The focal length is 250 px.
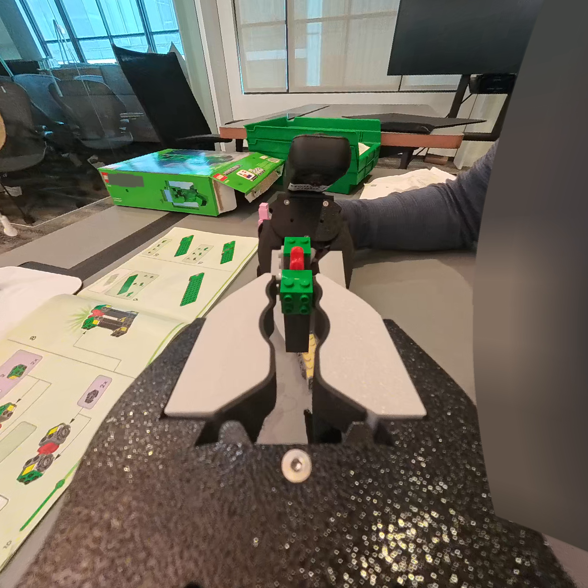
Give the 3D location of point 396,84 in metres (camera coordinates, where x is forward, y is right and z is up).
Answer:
(3.170, 1.320, 2.694)

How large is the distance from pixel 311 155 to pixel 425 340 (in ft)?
0.684

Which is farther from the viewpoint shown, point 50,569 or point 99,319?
point 99,319

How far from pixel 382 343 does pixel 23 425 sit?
11.06 inches

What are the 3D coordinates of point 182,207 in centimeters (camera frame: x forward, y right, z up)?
(50.1, -22.6, 17.5)

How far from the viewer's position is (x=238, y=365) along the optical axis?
7.6 cm

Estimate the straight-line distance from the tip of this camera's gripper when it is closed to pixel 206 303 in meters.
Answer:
0.188

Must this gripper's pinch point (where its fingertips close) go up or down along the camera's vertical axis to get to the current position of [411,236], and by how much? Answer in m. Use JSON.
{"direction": "up", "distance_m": 0.074}

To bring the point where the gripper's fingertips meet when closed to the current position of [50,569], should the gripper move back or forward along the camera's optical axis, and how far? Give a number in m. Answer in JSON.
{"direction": "back", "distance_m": 0.104}

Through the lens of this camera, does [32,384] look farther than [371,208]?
No

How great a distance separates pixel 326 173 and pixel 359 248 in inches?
8.10

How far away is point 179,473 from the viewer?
0.159 feet

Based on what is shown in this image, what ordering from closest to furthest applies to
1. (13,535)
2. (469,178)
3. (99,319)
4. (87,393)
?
(13,535)
(87,393)
(99,319)
(469,178)

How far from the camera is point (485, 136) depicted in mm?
2247

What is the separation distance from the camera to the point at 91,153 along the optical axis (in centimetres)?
271.3

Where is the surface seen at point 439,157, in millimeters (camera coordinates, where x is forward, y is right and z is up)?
(759, 446, 421)

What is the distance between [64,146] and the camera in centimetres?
251.0

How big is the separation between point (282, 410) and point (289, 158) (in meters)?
0.198

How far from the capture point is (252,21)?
3236mm

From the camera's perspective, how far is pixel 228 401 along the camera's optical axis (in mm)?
66

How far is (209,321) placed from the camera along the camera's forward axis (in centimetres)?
9.3

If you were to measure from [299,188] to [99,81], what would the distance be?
13.246ft

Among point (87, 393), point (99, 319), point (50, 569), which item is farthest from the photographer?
point (99, 319)

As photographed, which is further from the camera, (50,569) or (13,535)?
(13,535)

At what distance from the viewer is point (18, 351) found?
24.2cm

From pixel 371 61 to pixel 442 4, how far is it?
1544 millimetres

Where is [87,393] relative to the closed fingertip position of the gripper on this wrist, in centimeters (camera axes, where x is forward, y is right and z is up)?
(6.7, -17.7, -9.4)
